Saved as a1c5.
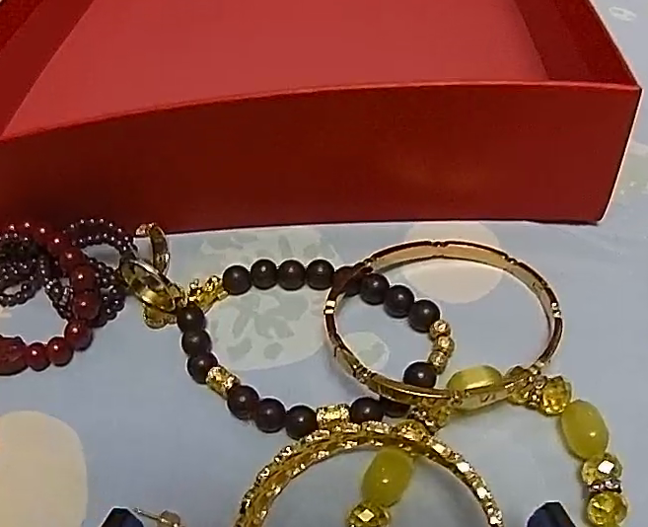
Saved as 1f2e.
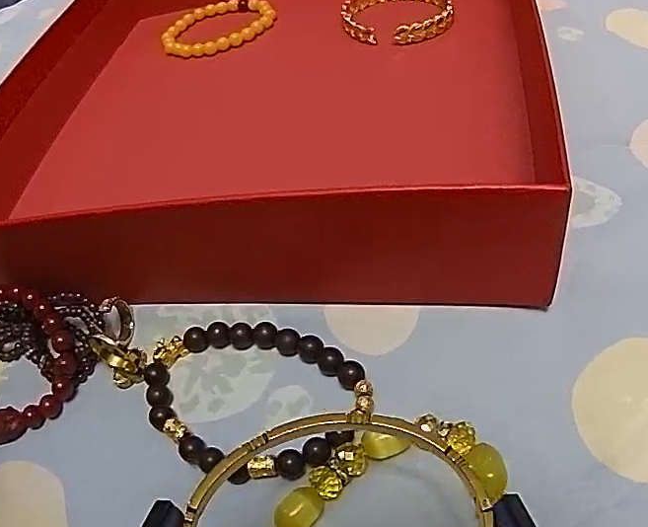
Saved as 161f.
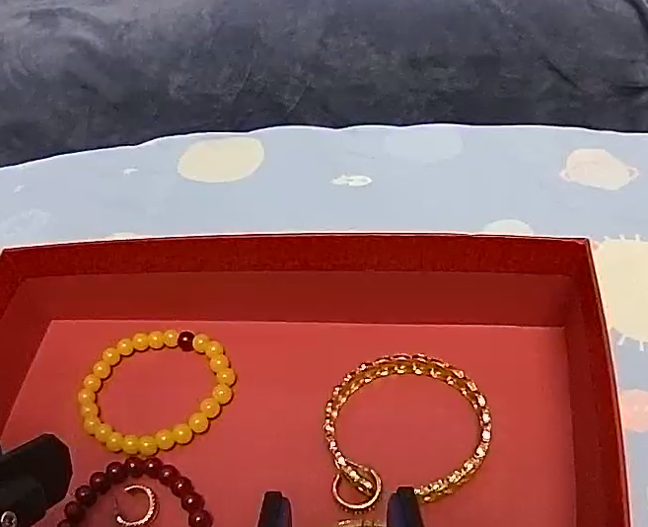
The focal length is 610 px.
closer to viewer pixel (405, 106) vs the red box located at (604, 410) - The red box located at (604, 410).
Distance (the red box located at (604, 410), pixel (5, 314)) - 0.237 metres.
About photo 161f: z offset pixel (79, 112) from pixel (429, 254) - 0.575 metres.
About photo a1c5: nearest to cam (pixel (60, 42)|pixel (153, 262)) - Pixel (153, 262).
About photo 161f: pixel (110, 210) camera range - 0.334 metres.
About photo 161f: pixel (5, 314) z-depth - 0.243 metres.
